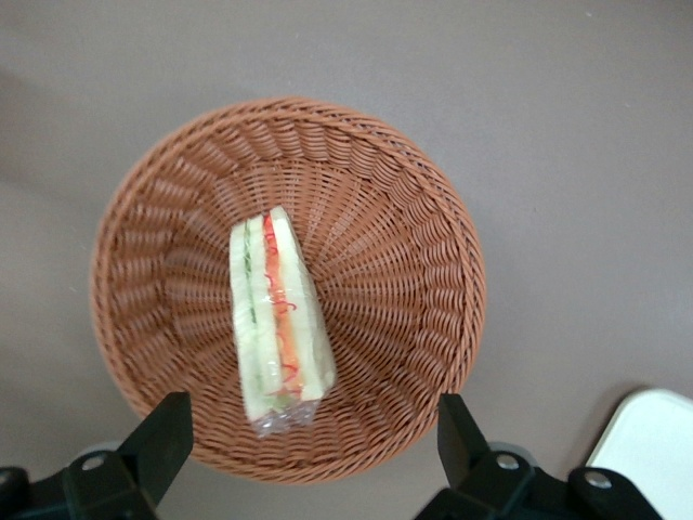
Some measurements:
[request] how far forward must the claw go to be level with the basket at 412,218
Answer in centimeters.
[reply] 18.2 centimeters
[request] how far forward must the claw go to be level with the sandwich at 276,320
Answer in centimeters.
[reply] 10.7 centimeters
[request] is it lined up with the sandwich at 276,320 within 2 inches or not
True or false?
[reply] True
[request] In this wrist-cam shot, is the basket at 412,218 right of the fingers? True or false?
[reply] True
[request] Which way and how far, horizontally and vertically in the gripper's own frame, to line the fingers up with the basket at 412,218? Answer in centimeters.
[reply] 6.3 centimeters to the right; 6.1 centimeters up
